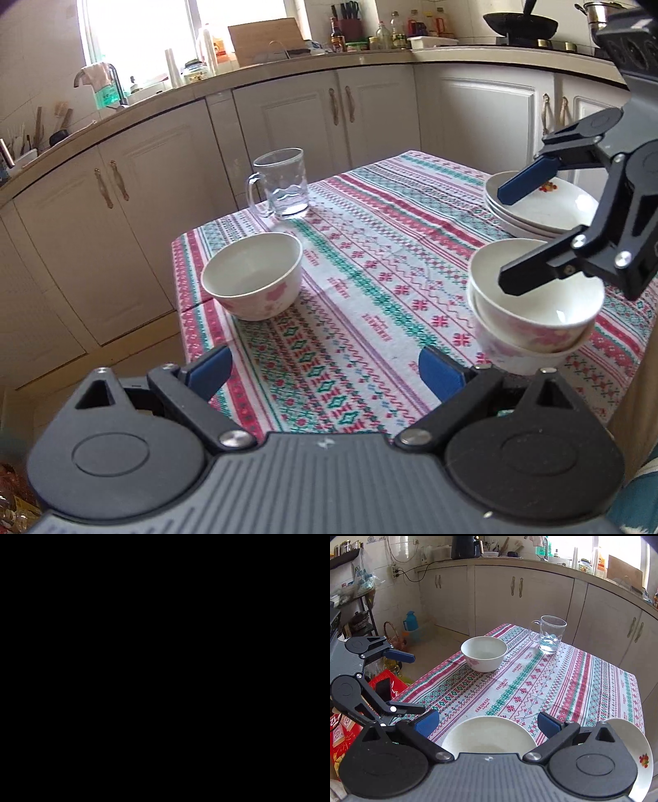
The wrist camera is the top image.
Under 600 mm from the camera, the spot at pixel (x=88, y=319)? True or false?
false
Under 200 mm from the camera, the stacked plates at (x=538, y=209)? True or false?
false
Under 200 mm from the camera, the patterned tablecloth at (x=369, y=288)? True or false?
false
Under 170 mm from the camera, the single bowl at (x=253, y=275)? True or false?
false
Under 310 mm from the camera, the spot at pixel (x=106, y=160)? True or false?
false
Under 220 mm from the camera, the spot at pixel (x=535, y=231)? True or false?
false
